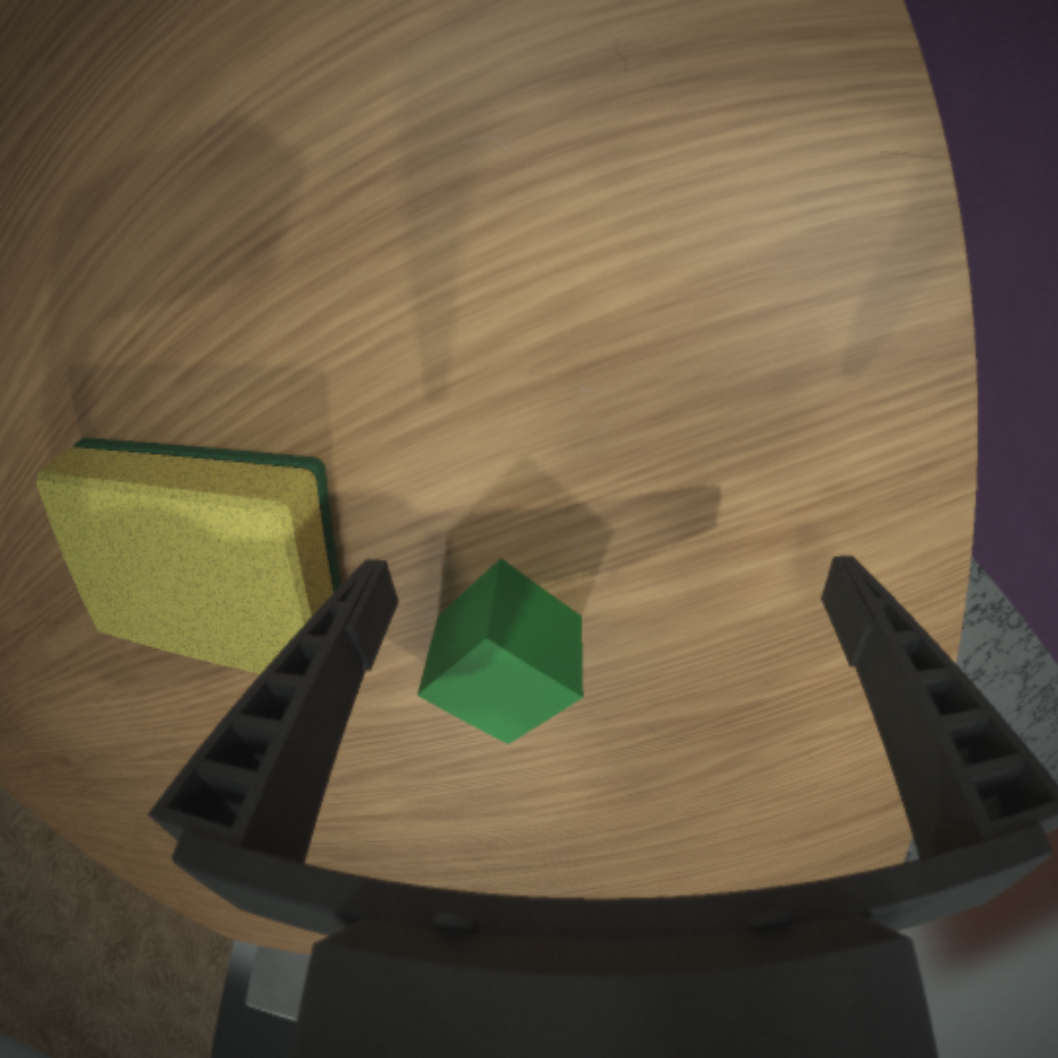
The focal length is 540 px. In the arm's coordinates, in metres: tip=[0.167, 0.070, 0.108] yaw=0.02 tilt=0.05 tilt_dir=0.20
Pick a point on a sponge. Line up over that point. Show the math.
Sponge: pixel (194, 545)
Where the gripper would land: (602, 494)
Error right in the picture ≈ -0.112 m
Error up in the picture ≈ 0.006 m (as if seen from straight overhead; perspective puts the point's pixel below the landing spot)
Picture right, in the arm's axes = (cos(yaw), sin(yaw)) = (cos(0.02), sin(0.02)) = (1.000, 0.020)
Picture up, in the arm's axes = (-sin(yaw), cos(yaw)) = (-0.020, 1.000)
Move = error right * picture right + error up * picture up = -0.112 * (1.000, 0.020) + 0.006 * (-0.020, 1.000) = (-0.112, 0.004) m
Goal = tip + move = (0.167, 0.070) + (-0.112, 0.004) = (0.055, 0.074) m
Length of the move = sqrt((-0.112)^2 + 0.004^2) = 0.112 m
Lined up before moving (within 0.02 m)? 0.112 >= 0.02, so no
